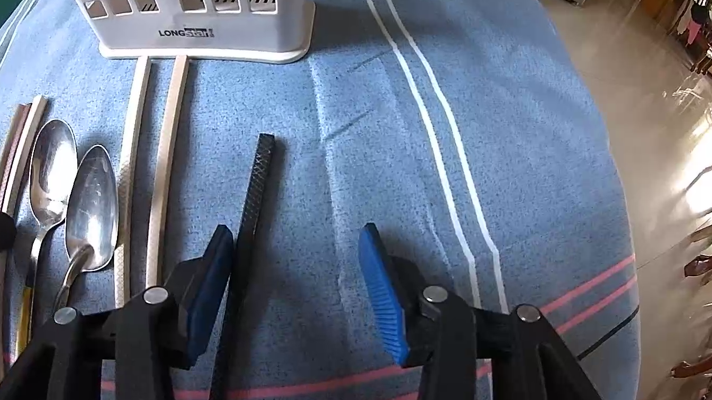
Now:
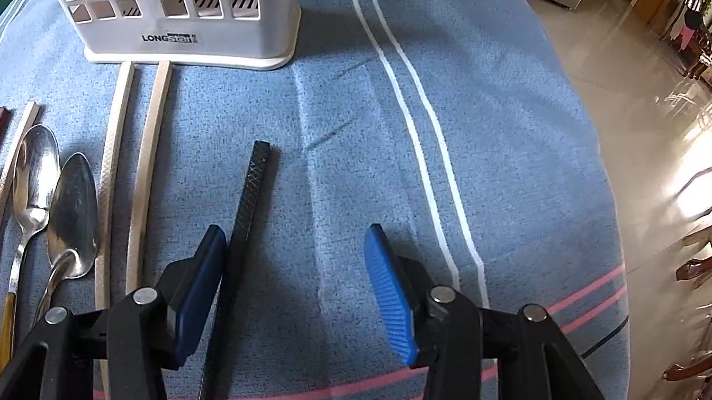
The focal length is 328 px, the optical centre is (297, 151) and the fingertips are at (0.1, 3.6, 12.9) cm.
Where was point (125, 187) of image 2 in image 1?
[145, 179]
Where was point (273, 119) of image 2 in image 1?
[291, 111]
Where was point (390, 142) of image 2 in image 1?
[406, 133]
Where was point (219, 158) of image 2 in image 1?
[238, 150]
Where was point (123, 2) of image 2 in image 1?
out of view
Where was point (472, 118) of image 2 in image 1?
[485, 109]
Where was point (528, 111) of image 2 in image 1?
[539, 103]
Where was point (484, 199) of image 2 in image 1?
[498, 188]
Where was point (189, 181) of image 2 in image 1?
[209, 173]
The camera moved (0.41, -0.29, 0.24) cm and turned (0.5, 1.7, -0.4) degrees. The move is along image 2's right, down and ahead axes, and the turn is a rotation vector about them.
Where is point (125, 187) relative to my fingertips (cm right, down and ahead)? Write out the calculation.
In image 1: (145, 179)
Lens distortion: too large to triangulate
Estimated depth ≈ 13.6 cm
Right of the camera ≈ -7.9 cm
Down from the camera ≈ 1.7 cm
From the fingertips = (right, down, depth) - fingertips = (-7.9, 1.7, 13.6) - (0.1, 3.6, 12.9) = (-8.0, -1.9, 0.7) cm
Between the fingers? no
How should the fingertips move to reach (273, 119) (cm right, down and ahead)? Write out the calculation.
In image 1: (291, 111)
Lens distortion: small
With the camera's turn undone = (291, 111) rotated by (-0.5, -1.7, 0.4) degrees = (282, 114)
Disparity in x = 282 - 273 = 9 px, too small to triangulate
Estimated depth ≈ 15.6 cm
Right of the camera = (x - centre x) * depth / focal length = (273 - 297) * 15.6 / 328 = -1.1 cm
Down from the camera = (y - centre y) * depth / focal length = (119 - 151) * 15.6 / 328 = -1.5 cm
From the fingertips = (right, down, depth) - fingertips = (-1.1, -1.5, 15.6) - (0.1, 3.6, 12.9) = (-1.2, -5.1, 2.7) cm
Between the fingers? no
